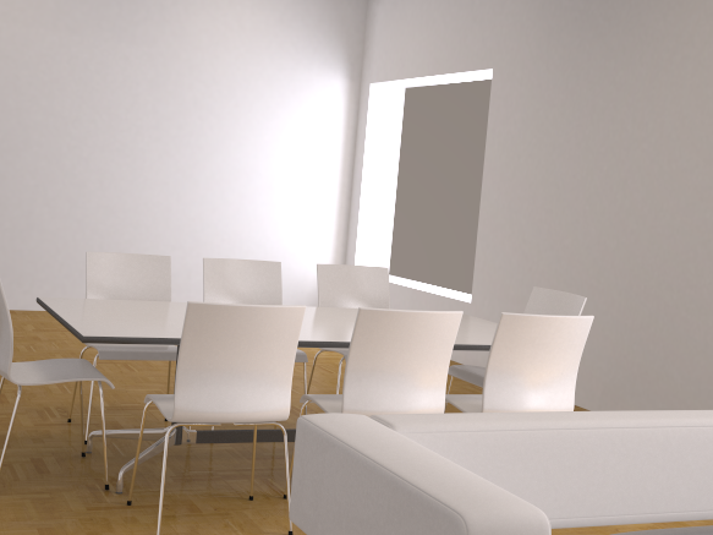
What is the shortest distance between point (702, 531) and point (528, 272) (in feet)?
17.4

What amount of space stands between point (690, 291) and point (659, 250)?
15.3 inches

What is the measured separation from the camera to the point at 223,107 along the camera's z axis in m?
10.6

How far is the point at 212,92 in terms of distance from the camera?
34.6ft

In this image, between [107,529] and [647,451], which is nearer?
[647,451]

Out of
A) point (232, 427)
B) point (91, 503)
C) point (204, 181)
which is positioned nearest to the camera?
point (91, 503)

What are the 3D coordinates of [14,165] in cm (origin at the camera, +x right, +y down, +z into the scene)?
(-313, -93, 982)

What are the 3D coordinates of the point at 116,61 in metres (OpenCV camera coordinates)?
(-2.26, -1.93, 10.11)

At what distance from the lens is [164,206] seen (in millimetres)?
10452

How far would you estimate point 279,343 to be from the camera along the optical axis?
4194mm

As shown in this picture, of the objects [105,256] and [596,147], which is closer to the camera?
[105,256]

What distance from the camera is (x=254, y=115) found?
1075cm

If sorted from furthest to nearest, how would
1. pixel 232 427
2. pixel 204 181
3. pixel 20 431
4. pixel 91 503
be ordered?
pixel 204 181 > pixel 232 427 > pixel 20 431 > pixel 91 503

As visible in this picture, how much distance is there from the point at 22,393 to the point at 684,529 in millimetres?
4465

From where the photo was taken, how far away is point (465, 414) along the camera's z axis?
2.73 m

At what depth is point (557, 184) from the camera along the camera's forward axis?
316 inches

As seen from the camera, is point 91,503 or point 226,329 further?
point 91,503

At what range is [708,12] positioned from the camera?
668cm

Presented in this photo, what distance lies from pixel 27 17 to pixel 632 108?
18.2 feet

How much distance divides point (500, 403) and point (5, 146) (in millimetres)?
6581

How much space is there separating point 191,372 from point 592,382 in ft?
13.6

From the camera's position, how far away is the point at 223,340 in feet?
13.4

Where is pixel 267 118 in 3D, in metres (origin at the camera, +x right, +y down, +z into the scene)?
(-0.89, -1.49, 10.80)
